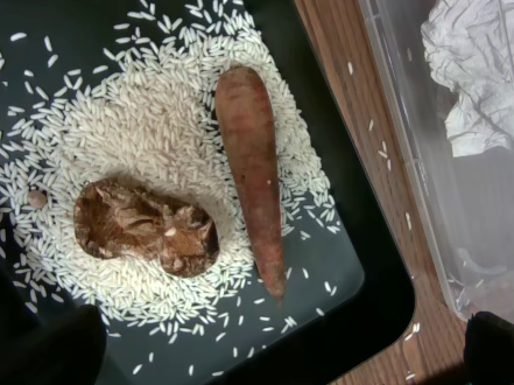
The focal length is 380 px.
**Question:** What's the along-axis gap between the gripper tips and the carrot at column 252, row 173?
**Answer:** Approx. 0.097 meters.

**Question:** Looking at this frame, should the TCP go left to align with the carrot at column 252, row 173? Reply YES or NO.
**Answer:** YES.

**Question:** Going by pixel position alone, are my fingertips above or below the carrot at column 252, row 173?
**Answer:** Below.

